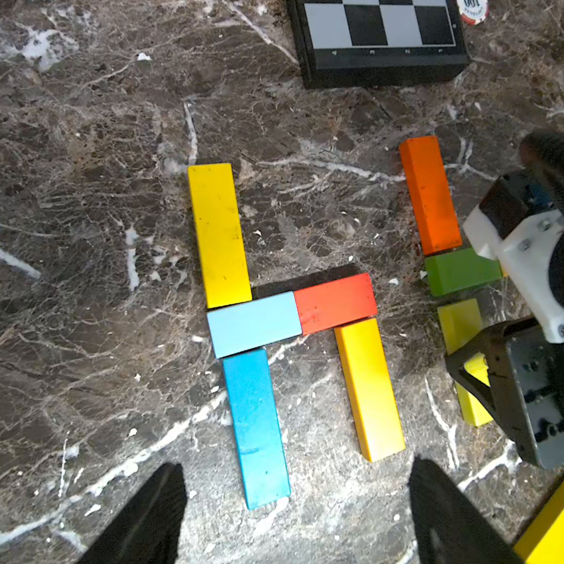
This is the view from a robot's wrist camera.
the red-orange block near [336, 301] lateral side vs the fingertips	Right.
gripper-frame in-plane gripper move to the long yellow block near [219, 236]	Left by 4.8cm, then up by 0.1cm.
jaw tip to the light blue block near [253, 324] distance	14.5cm.
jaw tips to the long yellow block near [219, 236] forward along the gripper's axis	16.1cm.
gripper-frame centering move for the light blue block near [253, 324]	Left by 2.5cm, then down by 4.7cm.
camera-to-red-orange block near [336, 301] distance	25.5cm.
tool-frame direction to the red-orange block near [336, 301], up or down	Down.
